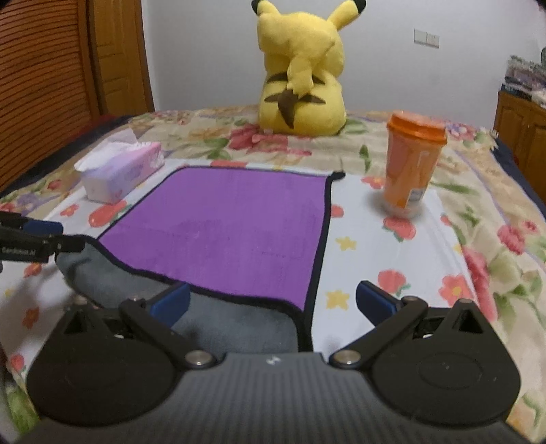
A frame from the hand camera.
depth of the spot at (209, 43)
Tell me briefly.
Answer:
The spot at (209, 43) sits 1366 millimetres from the camera.
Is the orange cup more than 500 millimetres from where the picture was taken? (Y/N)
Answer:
N
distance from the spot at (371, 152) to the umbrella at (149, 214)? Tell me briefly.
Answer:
No umbrella in view, so I can't say.
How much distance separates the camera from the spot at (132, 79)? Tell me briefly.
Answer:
The spot at (132, 79) sits 1410 millimetres from the camera.
